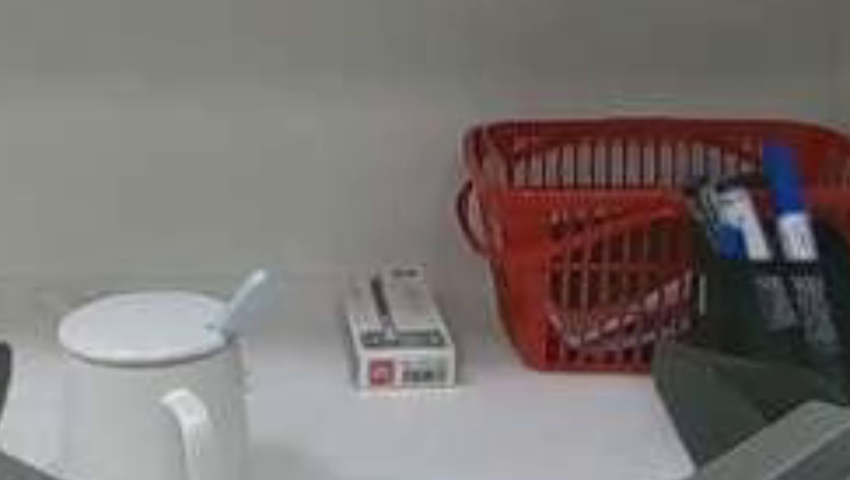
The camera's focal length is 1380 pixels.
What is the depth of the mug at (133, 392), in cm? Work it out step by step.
Actual span ≈ 8.2 cm
Edge pixels: (64, 392), (243, 392)
Span in the image = 243 - 64 = 179 px
Depth = focal length · actual span / span in the image = 1380 · 8.2 / 179 = 63.2 cm
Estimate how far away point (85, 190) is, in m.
0.966
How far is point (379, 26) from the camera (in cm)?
93.6
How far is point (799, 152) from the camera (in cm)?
90.9
